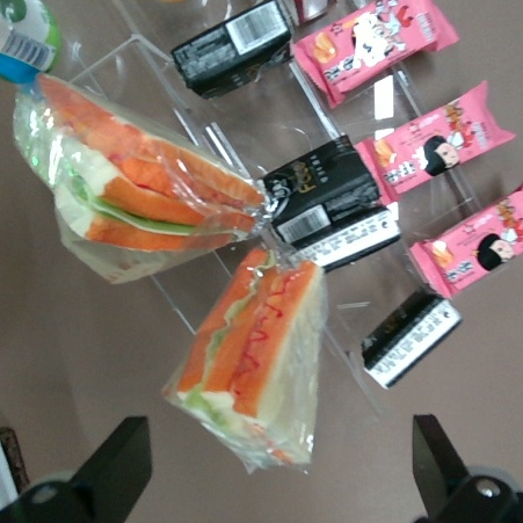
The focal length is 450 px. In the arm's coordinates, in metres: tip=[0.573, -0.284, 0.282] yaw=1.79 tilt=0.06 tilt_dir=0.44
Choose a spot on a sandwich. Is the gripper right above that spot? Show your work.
Sandwich: pixel (256, 356)
Where the gripper would land: (291, 354)
Error right in the image ≈ -0.016 m
Error up in the image ≈ 0.002 m
Image right, in the arm's axes = (cos(yaw), sin(yaw)) = (cos(1.79), sin(1.79)) = (-0.217, 0.976)
Image up, in the arm's axes = (-sin(yaw), cos(yaw)) = (-0.976, -0.217)
Move = error right × image right + error up × image up = -0.016 × (-0.217, 0.976) + 0.002 × (-0.976, -0.217) = (0.002, -0.016) m
New position = tip + move = (0.573, -0.284) + (0.002, -0.016) = (0.575, -0.300) m
Distance to move = √(0.002² + (-0.016)²) = 0.016 m
Lined up (within 0.02 m)? 0.016 < 0.02, so yes
